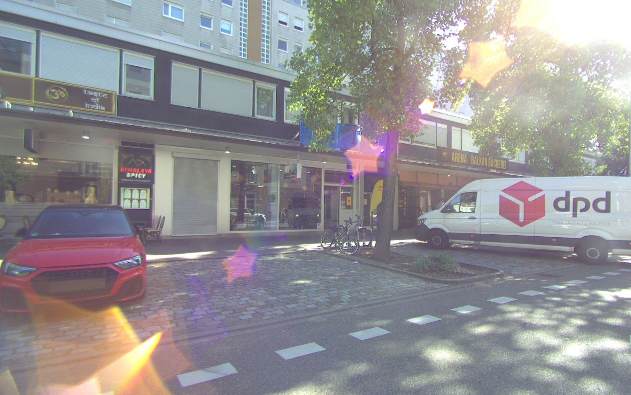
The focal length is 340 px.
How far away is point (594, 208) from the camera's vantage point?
995cm

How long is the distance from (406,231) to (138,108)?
1305cm

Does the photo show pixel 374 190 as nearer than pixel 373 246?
No

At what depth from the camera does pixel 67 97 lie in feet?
31.1

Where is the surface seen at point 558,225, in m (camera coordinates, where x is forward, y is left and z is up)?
(10.37, -7.51, -0.84)

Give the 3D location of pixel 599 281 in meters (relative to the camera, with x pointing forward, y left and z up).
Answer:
(6.97, -5.91, -1.68)

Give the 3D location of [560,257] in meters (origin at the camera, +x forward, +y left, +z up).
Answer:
(10.38, -7.59, -1.79)

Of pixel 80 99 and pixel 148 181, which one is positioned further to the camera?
pixel 148 181

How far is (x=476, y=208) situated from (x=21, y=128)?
13927 mm

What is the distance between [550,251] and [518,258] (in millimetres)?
2935

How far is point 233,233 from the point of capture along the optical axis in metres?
14.0

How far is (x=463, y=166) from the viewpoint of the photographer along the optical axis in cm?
1916

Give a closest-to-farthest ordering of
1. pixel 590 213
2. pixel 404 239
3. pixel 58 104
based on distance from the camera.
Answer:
1. pixel 58 104
2. pixel 590 213
3. pixel 404 239

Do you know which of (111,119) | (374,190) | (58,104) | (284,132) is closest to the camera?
(58,104)

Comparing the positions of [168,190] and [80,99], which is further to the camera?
[168,190]

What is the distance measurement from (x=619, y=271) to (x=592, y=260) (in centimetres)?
174

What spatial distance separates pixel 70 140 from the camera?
36.6 ft

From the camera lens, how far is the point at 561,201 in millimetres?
10410

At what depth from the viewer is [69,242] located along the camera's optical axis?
4816 mm

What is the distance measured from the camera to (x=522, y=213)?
35.7 ft

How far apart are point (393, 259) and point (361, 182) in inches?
470

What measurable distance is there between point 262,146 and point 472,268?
27.8 feet

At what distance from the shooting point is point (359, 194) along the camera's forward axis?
58.0ft
